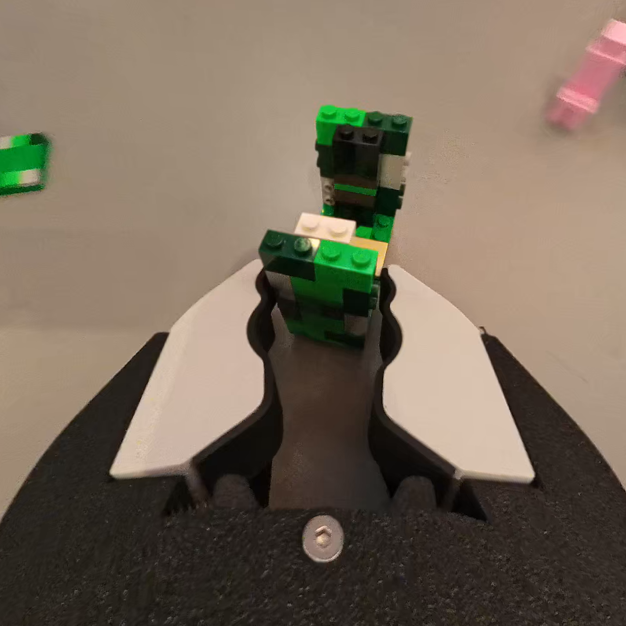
Question: Pixel x=128, y=254 is how far from the camera in centimetres?
Answer: 17.2 cm

Question: Pixel x=515, y=268 is how far from the camera in centimetres?
Answer: 15.8 cm

Question: Pixel x=342, y=362 is how far from the camera in centimetres?
Answer: 15.1 cm

Question: Pixel x=242, y=44 is how far from the camera in centimetres?
Answer: 20.8 cm

Question: Pixel x=100, y=67 is how far from the camera in centimetres?
Answer: 20.8 cm

Question: Pixel x=566, y=218 is how far from the camera in centimetres?
Answer: 16.3 cm

Question: Say how far pixel x=242, y=44 is from pixel x=389, y=339. [centimetres]
Answer: 21.2 cm

Question: Given 20 cm, is pixel x=389, y=339 nearer the camera than that? Reply YES or NO.
Answer: YES

